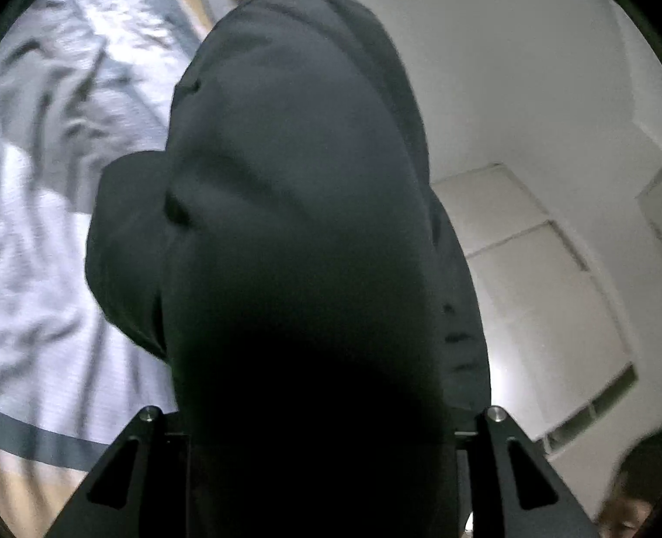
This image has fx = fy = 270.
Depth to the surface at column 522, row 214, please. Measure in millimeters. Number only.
1656
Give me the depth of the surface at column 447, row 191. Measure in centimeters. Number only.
204.4
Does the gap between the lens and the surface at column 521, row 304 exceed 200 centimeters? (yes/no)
No
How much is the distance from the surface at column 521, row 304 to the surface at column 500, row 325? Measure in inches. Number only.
8.2
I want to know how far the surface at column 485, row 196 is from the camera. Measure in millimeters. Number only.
1874
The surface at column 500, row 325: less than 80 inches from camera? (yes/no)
Yes
